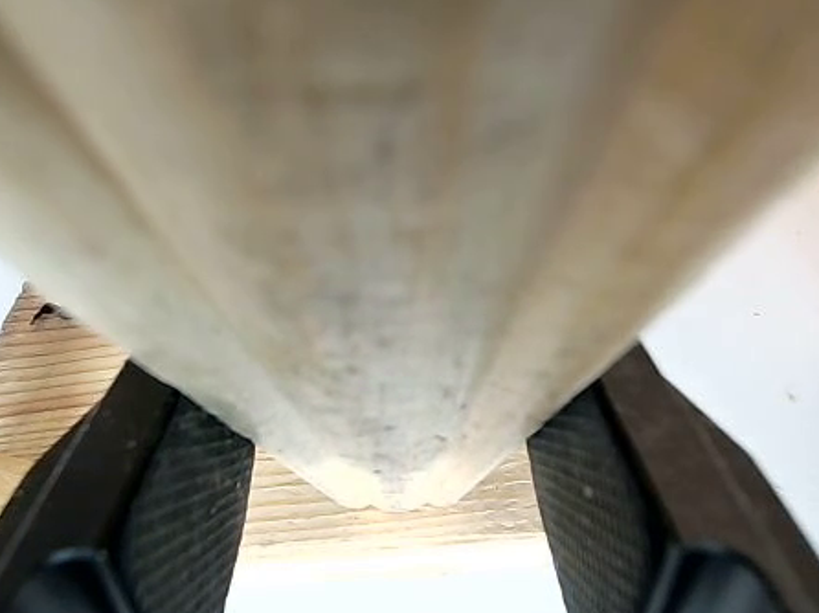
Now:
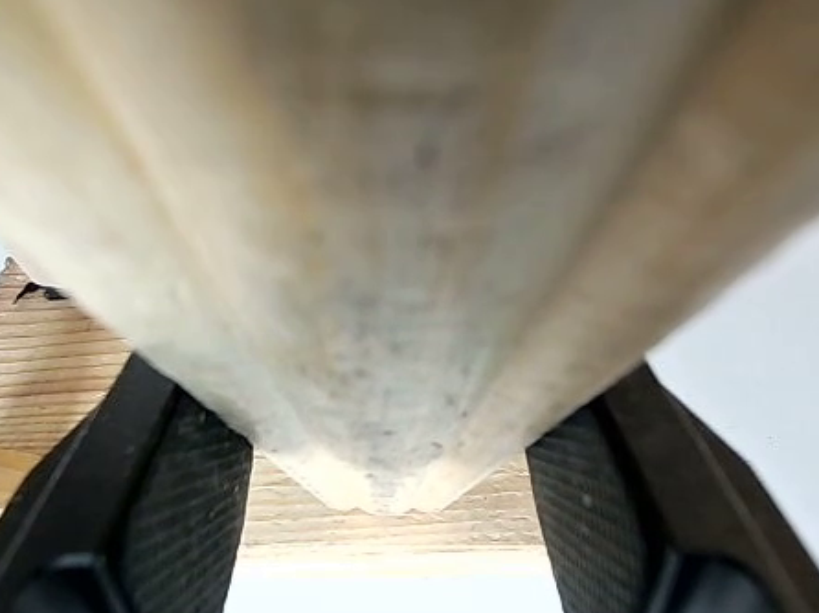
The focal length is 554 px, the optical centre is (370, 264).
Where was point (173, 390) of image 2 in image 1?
on the gripper
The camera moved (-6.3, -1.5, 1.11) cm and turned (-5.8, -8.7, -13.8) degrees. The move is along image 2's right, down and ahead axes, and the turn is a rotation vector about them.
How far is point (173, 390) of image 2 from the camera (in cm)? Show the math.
Same point in image 1: it moves with the camera, so can't triangulate
Depth ≈ 6.5 cm
